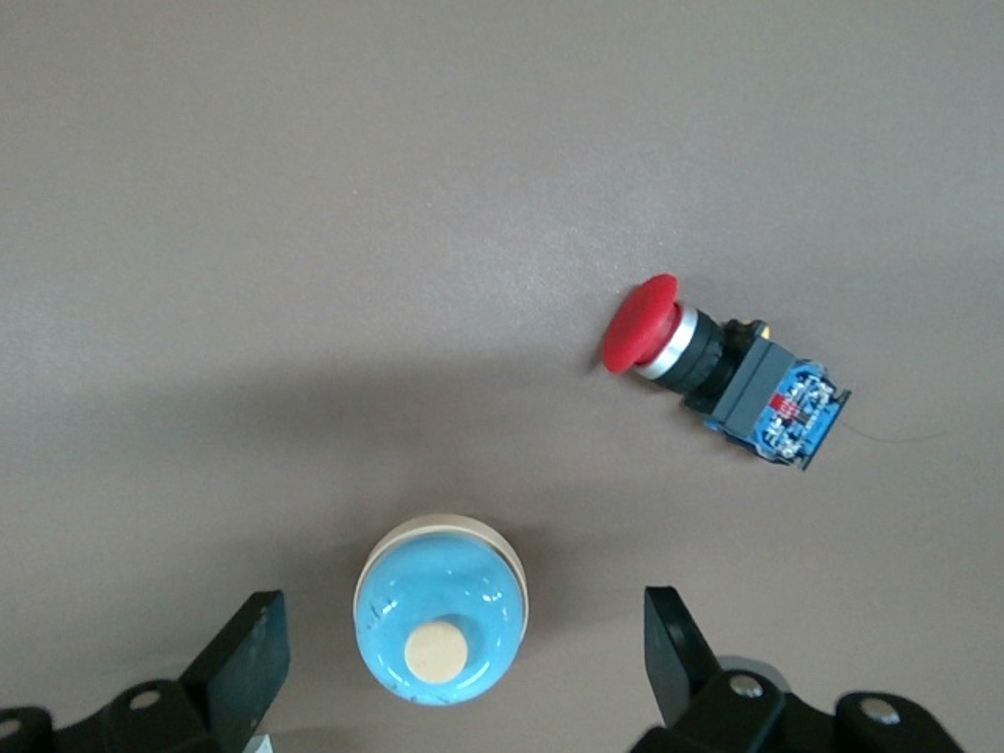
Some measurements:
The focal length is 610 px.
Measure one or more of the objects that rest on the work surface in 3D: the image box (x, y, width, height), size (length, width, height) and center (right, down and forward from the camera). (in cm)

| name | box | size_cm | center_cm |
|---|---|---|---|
| red emergency stop button | [602, 275, 79, 98] | [3.5, 1.6, 3.4] | [4.6, -1.7, 20.6] |
| blue round container | [355, 515, 172, 191] | [5.6, 5.4, 4.1] | [-2.0, 7.9, 20.8] |

